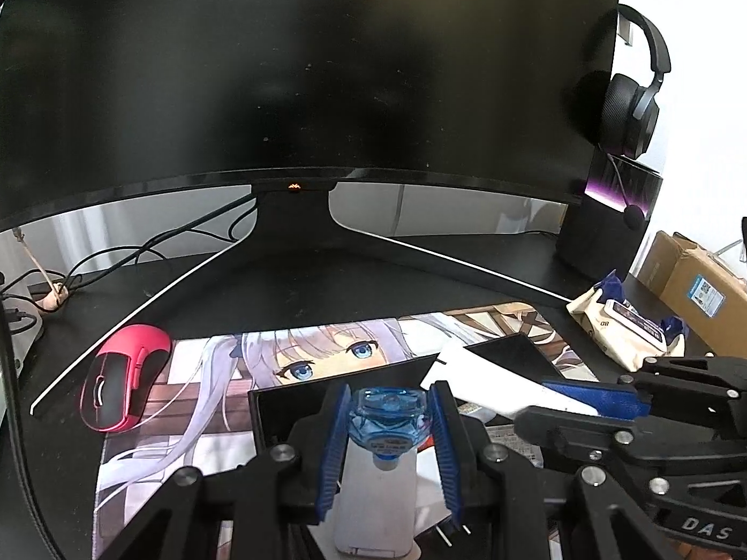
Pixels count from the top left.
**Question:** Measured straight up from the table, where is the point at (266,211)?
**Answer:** 6.0 centimeters

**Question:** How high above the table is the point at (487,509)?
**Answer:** 12.5 centimeters

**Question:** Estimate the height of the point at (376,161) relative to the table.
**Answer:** 14.9 centimeters

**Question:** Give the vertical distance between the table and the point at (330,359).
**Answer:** 0.0 centimeters

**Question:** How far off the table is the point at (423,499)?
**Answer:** 2.7 centimeters

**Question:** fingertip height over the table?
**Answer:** 9.4 centimeters

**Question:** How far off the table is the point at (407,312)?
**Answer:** 0.0 centimeters

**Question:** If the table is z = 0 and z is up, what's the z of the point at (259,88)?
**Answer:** 20.6 centimeters

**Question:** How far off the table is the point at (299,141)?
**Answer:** 16.5 centimeters

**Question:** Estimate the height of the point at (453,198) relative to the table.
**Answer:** 5.5 centimeters

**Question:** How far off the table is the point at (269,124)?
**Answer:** 17.8 centimeters

